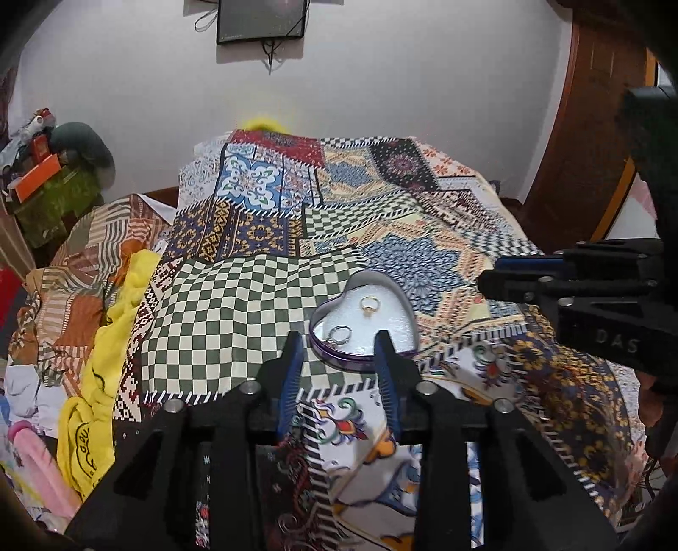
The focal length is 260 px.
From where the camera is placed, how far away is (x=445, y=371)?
0.671ft

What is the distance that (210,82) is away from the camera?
0.886 metres

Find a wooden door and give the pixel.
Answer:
(593,148)

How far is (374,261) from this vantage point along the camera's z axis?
0.316 meters

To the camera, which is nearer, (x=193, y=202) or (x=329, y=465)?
(x=329, y=465)

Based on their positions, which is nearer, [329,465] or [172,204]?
[329,465]

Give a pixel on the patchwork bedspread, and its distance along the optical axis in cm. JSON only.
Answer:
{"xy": [263, 297], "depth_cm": 27.7}

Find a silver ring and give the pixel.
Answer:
(339, 334)

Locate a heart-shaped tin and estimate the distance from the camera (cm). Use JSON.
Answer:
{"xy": [401, 293], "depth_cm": 25.2}

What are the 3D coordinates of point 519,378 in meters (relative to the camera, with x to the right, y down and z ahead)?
(0.165, 0.096, 0.183)

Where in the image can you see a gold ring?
(370, 303)

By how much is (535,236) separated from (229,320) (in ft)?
7.359

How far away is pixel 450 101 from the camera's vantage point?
1.205 meters

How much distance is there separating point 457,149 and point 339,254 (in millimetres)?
1579

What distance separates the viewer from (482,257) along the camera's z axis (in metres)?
0.300

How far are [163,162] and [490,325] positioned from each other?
5.080ft

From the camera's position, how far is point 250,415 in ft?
0.213

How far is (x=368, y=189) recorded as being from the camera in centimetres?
56.0

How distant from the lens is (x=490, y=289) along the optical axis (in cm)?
13.4

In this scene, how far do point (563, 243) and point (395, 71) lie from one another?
5.319ft

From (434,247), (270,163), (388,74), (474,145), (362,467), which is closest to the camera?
(362,467)

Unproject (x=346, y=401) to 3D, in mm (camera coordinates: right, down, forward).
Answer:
(6, 112, 209)
